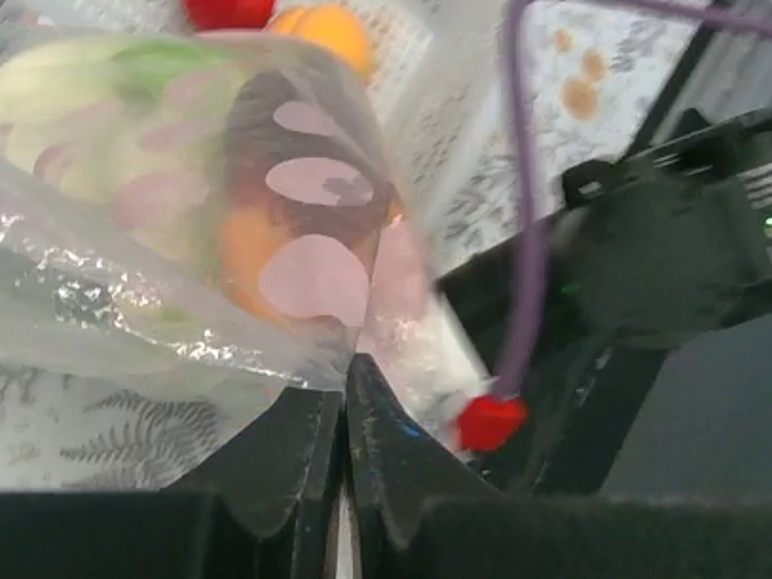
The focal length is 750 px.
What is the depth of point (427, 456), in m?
0.089
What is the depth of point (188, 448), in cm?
48.5
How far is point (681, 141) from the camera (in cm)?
32.3
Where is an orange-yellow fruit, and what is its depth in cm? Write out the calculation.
Position in the image: (332, 29)
Edges: (289, 9), (373, 54)
Span in the image = √((373 - 289)² + (54 - 9)²) = 95 px
True span ≈ 6.3 cm
Depth = focal length × true span / span in the image = 750 × 6.3 / 95 = 49.7 cm
